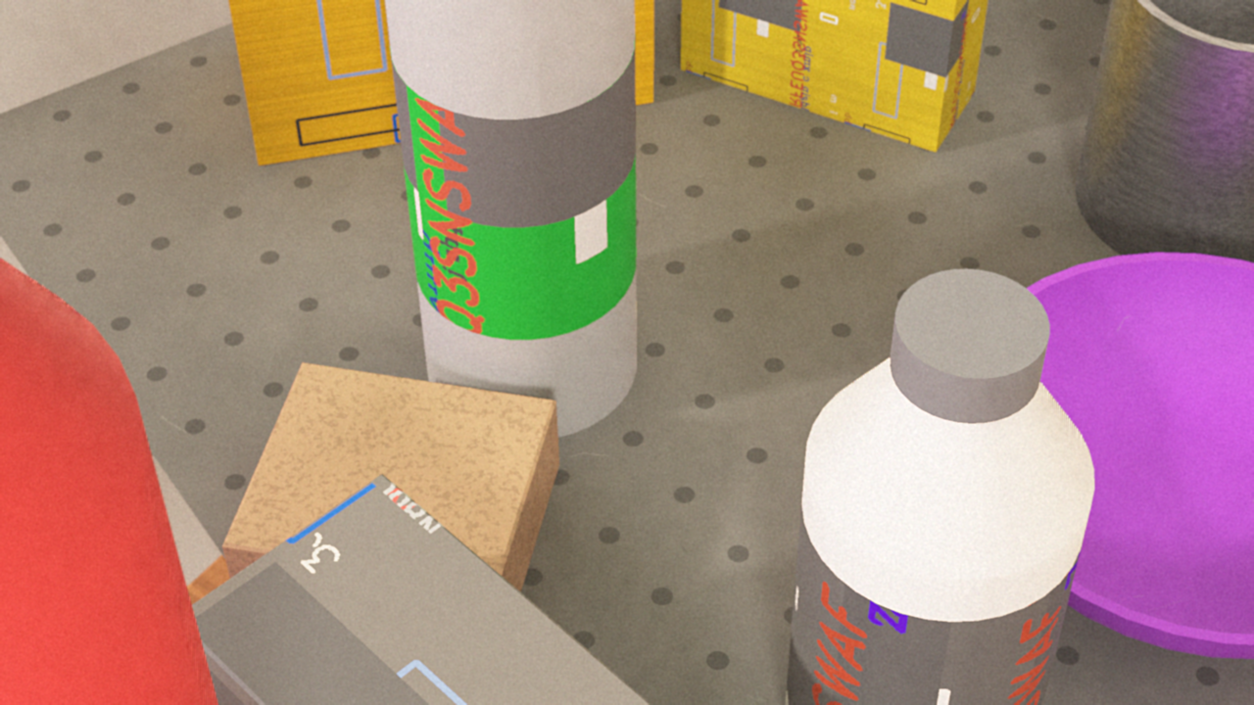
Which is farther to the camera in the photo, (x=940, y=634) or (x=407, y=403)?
(x=407, y=403)

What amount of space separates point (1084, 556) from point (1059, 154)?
16.4cm

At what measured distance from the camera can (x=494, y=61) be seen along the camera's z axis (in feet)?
1.56

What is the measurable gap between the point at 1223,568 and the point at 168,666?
337mm

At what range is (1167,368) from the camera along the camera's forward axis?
1.886ft

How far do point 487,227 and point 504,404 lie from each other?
2.11 inches

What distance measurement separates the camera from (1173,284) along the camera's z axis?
1.878 ft

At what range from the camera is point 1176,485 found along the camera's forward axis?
1.816ft

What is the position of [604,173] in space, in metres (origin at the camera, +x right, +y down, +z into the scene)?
(-0.005, -0.044, 0.514)

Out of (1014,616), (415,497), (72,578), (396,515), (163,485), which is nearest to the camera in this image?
(72,578)

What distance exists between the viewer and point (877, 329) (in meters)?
0.60

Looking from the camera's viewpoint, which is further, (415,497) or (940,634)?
(415,497)

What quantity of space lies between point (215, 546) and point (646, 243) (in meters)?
0.56

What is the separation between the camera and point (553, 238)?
1.699ft

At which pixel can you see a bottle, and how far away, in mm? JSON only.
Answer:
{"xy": [940, 511], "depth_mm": 412}

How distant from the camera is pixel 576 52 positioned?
0.48m

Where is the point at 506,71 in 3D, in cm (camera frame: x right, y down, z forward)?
(-2.8, -6.5, 47.8)

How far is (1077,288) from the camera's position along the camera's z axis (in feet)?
1.86
